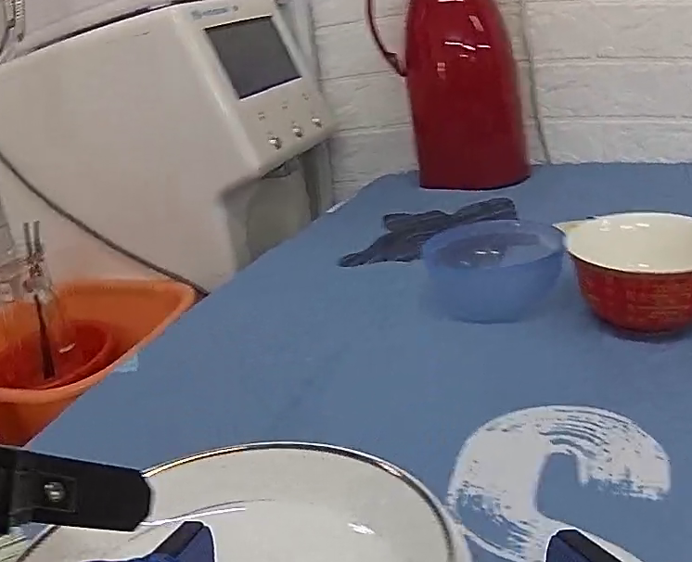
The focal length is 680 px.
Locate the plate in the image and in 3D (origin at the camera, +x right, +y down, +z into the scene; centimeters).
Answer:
[314, 561], at (-1.3, 10.8, 25.3)

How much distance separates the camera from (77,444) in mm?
404

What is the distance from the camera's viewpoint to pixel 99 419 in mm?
432

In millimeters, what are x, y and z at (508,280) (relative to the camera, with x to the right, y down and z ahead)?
(103, -1, 434)

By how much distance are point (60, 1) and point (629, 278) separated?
0.780 m

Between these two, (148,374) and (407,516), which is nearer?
(407,516)

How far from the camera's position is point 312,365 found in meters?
0.446

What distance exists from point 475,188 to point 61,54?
545 mm

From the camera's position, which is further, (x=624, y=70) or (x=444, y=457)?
(x=624, y=70)

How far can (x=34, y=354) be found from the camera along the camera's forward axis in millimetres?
827

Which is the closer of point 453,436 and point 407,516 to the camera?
point 407,516

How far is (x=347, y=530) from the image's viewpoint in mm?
259

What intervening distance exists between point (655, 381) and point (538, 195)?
16.13 inches

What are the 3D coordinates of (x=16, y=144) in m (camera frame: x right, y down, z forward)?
(-0.466, -0.204, 0.893)

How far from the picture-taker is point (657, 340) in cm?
39.6

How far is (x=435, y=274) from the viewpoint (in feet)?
1.500

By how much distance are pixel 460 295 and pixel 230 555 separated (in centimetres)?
24.8

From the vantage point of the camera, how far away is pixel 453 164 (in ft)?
2.620
